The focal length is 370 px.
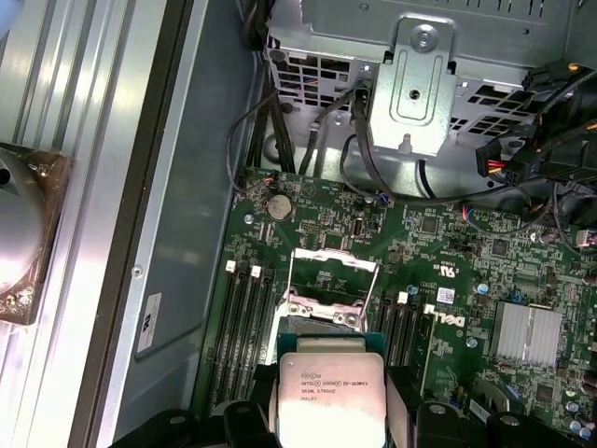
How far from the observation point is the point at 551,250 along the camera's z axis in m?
0.293

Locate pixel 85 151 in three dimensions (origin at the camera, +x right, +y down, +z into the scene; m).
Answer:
(-0.201, -0.073, 0.345)

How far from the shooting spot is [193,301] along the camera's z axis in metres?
0.263

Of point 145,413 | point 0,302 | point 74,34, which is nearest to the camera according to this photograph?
point 145,413

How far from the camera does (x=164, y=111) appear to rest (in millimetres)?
163

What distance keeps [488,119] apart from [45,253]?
394mm

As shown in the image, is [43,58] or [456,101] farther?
[43,58]

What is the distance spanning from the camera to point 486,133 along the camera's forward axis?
304 millimetres

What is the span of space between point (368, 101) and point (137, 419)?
241 mm

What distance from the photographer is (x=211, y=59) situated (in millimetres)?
196

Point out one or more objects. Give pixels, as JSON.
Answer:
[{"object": "cpu cover", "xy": [351, 261]}]

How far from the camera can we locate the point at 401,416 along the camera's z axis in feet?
0.388

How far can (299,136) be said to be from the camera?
1.074 ft

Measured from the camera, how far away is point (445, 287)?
0.970 ft

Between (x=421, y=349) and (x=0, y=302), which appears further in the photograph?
(x=0, y=302)

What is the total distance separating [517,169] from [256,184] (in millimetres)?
181

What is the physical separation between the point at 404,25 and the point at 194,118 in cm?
14.4

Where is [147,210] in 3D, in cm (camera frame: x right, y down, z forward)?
(-6.6, -0.8, 16.0)
